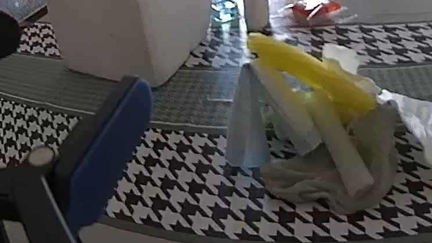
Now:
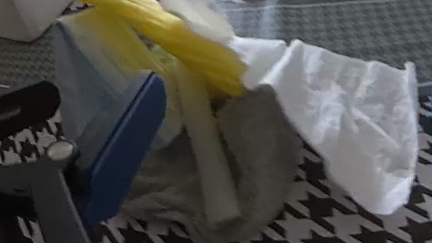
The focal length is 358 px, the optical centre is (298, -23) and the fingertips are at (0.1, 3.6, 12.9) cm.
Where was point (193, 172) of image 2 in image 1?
[331, 167]
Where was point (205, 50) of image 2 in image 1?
[353, 82]
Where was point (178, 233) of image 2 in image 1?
[320, 209]
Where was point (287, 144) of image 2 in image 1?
[393, 149]
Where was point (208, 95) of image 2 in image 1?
[339, 118]
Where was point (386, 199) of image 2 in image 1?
out of view
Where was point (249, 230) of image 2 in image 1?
[374, 199]
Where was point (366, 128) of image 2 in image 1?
out of view
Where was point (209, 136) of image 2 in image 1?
[344, 140]
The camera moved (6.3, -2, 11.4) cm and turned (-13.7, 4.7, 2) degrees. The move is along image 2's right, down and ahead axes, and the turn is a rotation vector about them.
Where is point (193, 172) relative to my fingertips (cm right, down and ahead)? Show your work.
In image 1: (331, 167)
Lens distortion: too large to triangulate
Estimated depth ≈ 16.6 cm
Right of the camera ≈ -5.7 cm
Down from the camera ≈ 10.5 cm
From the fingertips = (right, down, depth) - fingertips = (-5.7, 10.5, 16.6) - (0.1, 3.6, 12.9) = (-5.8, 6.9, 3.7) cm
Between the fingers? no
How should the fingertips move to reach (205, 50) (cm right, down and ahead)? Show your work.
In image 1: (353, 82)
Lens distortion: small
Without the rotation = (353, 82) rotated by (13.7, -4.7, -2) degrees = (324, -8)
Shift in x = 324 - 205 = 119 px
Pixels from centre = 324 - 298 = 26 px
Depth = (focal length * move right - pixels from centre * move ahead) / shift = (358 * 6.3 - 26 * 11.4) / 119 = (2255.4 - 296.4) / 119 = 1959 / 119 = 16.5 cm
Right of the camera ≈ -4.5 cm
Down from the camera ≈ 3.5 cm
From the fingertips = (right, down, depth) - fingertips = (-4.5, 3.5, 16.5) - (0.1, 3.6, 12.9) = (-4.6, -0.1, 3.6) cm
Between the fingers? no
